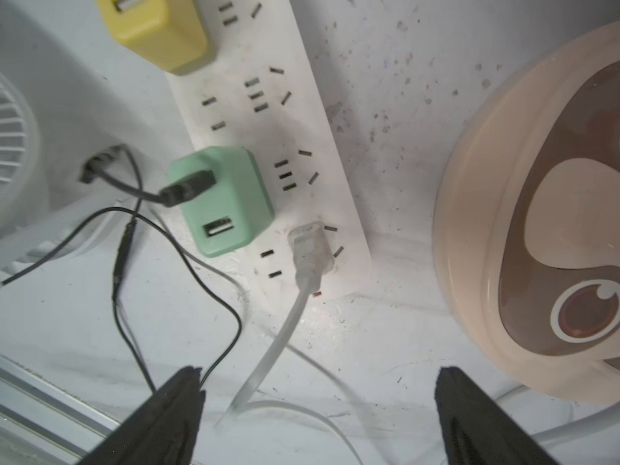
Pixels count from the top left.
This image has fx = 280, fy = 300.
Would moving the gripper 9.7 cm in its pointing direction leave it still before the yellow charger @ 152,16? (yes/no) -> No
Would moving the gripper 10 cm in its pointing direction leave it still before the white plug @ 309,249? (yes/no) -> No
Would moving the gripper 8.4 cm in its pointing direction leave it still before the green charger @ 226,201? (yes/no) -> No
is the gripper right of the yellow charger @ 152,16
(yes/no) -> Yes
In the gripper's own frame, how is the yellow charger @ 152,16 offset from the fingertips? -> Left: 6.6 cm, then up: 10.5 cm, then forward: 6.4 cm
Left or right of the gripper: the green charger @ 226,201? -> Left
